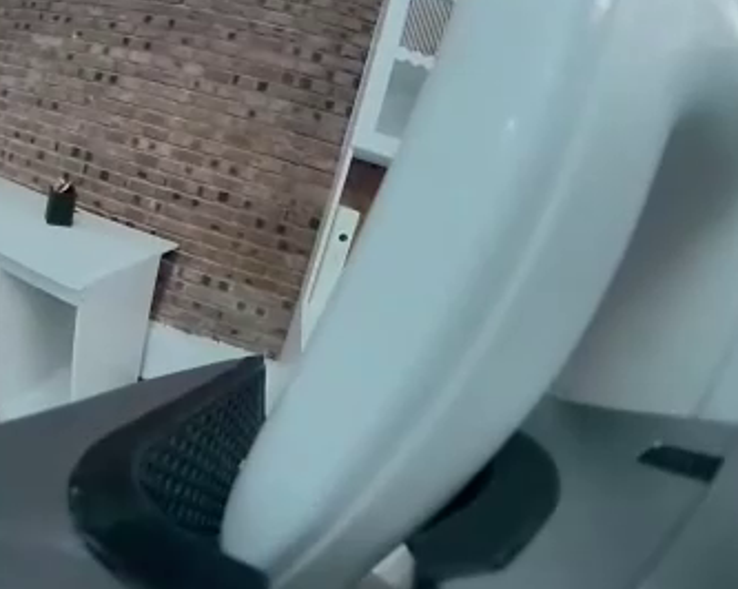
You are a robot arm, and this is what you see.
Seen from the camera, point (1, 242) lies at a depth of 24.1 inches.
Judging by eye, point (240, 12) is 39.1 inches from the camera.
The distance between the lens and point (109, 71) is 37.9 inches.
The depth of point (87, 23) is 33.3 inches.
